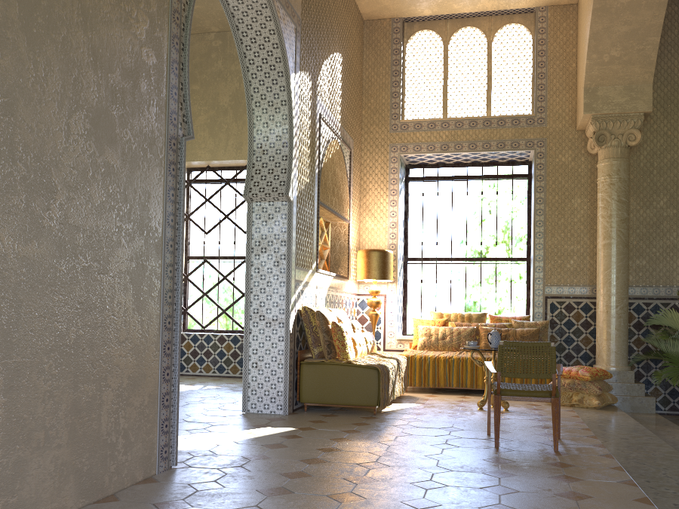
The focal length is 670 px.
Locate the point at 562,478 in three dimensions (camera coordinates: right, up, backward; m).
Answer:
(2.05, -2.05, -5.99)

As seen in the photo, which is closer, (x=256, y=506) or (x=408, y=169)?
(x=256, y=506)

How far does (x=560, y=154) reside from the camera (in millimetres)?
13850

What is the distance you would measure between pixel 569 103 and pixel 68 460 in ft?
40.2

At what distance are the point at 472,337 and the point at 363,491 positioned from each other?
8178 mm

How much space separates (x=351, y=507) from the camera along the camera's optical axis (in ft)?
16.3

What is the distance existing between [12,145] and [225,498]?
2.96 m

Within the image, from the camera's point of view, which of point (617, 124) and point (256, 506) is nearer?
point (256, 506)

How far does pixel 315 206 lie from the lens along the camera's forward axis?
11.1 meters

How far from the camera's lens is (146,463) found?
571 cm

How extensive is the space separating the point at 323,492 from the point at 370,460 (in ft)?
4.30

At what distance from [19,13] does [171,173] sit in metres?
2.11

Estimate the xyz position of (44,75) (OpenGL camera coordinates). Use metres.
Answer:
(-1.96, 1.18, -4.53)

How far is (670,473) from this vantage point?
629cm

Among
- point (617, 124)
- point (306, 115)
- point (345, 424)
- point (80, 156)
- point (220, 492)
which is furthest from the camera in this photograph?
point (617, 124)

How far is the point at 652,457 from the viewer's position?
277 inches

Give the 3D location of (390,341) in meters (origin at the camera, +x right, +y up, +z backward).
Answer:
(1.10, -1.87, -14.27)

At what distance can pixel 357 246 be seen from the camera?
47.6 feet

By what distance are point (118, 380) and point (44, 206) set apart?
1.57m

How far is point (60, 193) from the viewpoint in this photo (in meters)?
4.67

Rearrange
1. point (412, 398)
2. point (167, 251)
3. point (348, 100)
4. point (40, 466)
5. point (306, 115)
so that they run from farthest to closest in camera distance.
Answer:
point (348, 100) > point (412, 398) > point (306, 115) > point (167, 251) > point (40, 466)

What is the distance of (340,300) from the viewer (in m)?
12.9

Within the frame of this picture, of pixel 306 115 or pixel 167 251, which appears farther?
pixel 306 115
